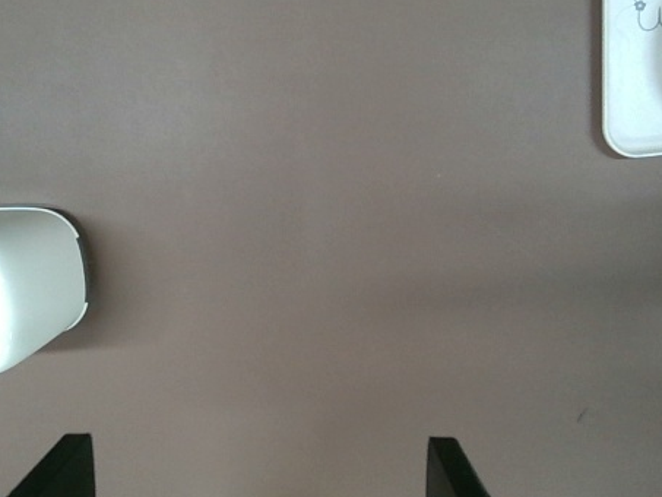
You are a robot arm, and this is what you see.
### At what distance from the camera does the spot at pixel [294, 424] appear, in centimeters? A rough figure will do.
63 cm

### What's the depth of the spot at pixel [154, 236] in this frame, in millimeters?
589 mm

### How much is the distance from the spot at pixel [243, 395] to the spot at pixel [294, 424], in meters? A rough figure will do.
0.07 m

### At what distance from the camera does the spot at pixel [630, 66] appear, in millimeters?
576 mm

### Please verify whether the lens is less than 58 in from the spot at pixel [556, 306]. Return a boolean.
True

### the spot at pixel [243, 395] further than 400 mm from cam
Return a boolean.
True

